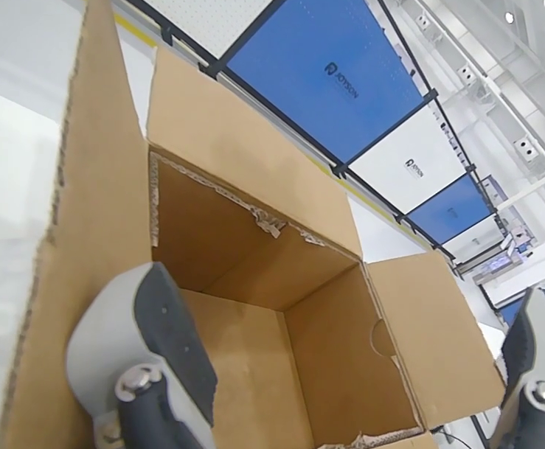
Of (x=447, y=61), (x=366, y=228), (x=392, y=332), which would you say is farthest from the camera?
(x=447, y=61)

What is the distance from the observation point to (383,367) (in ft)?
1.296

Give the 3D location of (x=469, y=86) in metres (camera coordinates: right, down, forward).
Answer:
(3.527, -2.551, 6.146)

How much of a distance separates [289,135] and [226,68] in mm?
730

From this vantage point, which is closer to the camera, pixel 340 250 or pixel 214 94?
pixel 214 94

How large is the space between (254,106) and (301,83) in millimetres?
389

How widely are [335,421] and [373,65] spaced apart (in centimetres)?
275.7

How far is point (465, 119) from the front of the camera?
20.163 ft

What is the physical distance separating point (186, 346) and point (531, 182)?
691.1 centimetres

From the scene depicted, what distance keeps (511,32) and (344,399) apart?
8110mm

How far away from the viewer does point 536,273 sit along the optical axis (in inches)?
198.24

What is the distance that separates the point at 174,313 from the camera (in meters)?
0.107

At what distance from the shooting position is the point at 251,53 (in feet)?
8.172

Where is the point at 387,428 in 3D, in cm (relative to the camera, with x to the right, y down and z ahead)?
(12.9, 23.7, 36.5)

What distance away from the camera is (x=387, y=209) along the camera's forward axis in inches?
161.46

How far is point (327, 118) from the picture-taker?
3002 mm

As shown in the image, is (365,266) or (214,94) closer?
(214,94)

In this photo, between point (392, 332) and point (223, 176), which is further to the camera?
point (392, 332)

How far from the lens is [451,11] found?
21.597ft

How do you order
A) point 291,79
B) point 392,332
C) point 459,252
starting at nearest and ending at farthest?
point 392,332
point 291,79
point 459,252

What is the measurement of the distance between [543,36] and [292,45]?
5.926 m

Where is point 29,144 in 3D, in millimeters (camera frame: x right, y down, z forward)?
(-251, -82, 423)

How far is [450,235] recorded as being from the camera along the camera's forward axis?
4819 mm
